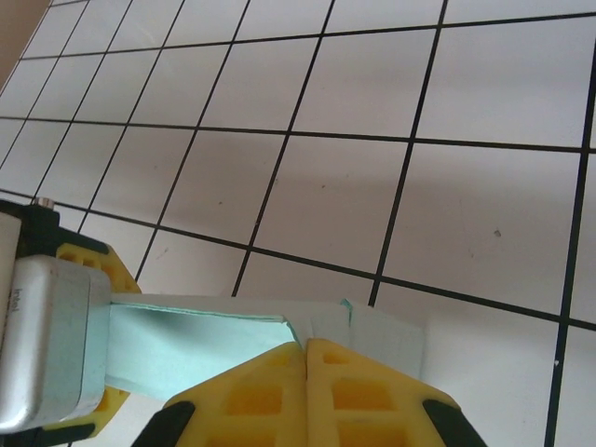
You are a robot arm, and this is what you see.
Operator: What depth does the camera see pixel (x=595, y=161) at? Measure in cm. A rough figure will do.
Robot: 21 cm, roughly.
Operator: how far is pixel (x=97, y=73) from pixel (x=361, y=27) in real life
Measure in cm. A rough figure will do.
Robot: approx 33 cm
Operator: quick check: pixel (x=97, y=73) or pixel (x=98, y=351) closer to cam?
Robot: That's pixel (x=98, y=351).
